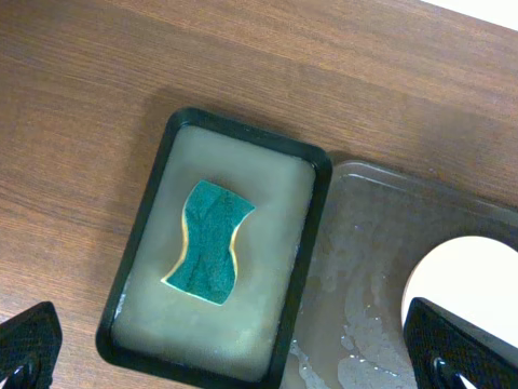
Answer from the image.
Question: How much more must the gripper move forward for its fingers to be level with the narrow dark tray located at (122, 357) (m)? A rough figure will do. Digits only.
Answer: 0.17

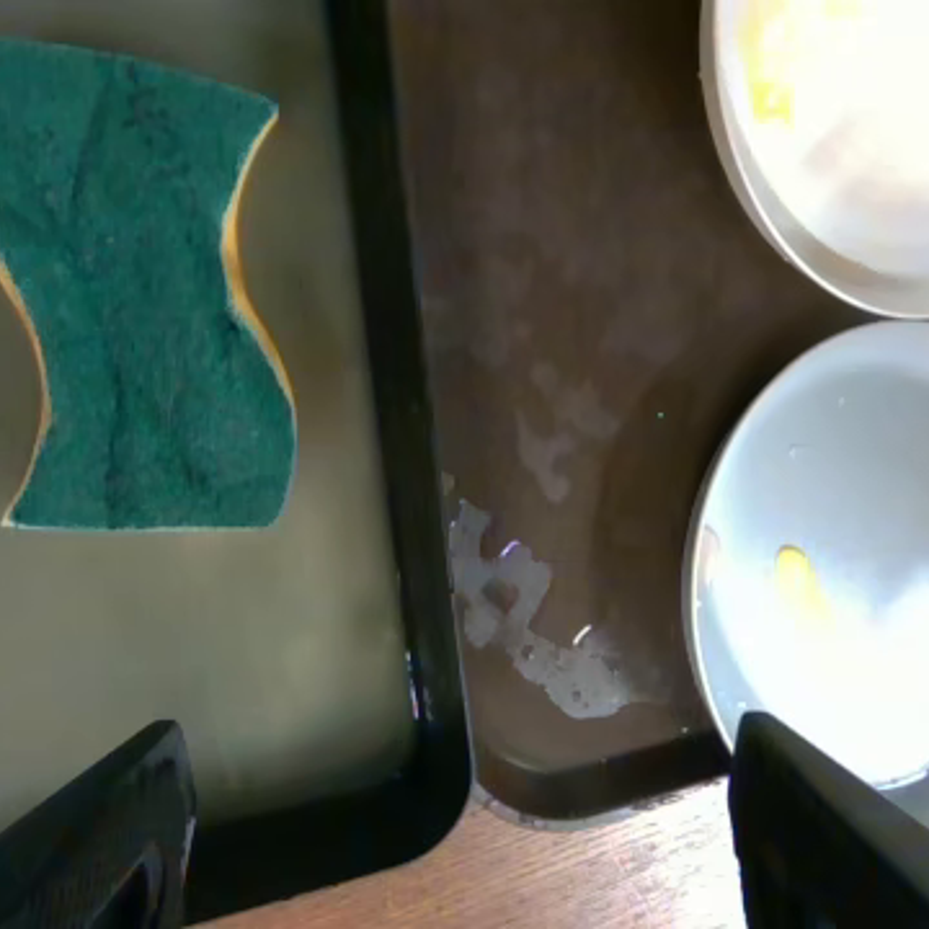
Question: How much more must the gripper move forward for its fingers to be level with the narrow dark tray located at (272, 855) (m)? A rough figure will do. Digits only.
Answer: 0.10

